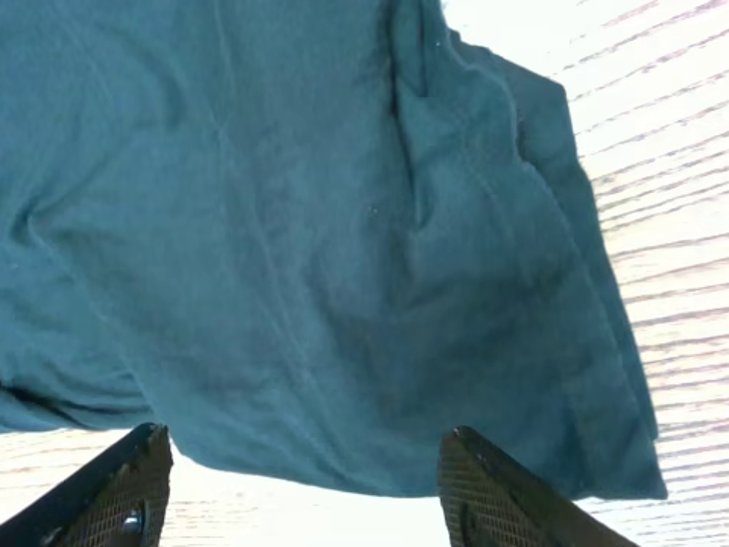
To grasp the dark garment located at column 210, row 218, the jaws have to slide left.
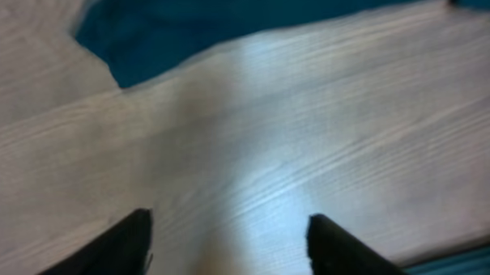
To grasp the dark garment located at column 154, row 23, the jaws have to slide left.
